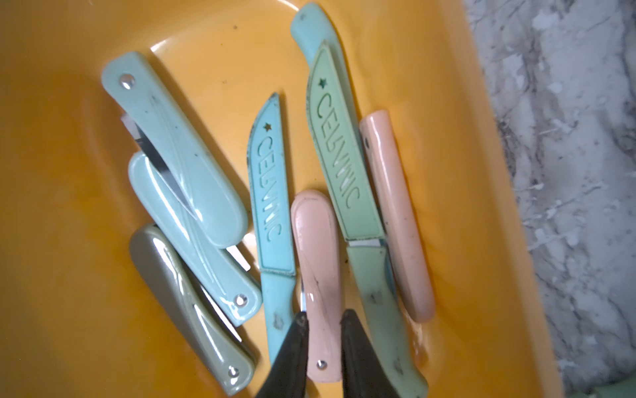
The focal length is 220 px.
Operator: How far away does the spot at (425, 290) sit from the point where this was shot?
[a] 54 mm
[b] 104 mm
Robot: [b] 104 mm
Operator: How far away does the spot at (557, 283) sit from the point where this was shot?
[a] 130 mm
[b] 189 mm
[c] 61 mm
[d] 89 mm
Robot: [a] 130 mm
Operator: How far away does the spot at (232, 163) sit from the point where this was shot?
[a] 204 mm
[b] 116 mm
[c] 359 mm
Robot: [b] 116 mm
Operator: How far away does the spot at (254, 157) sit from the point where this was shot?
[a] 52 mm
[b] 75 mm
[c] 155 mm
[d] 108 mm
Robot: [d] 108 mm
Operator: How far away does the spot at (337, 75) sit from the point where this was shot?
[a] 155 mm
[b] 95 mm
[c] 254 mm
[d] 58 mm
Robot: [b] 95 mm
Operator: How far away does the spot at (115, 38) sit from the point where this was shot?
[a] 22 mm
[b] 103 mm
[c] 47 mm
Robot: [b] 103 mm
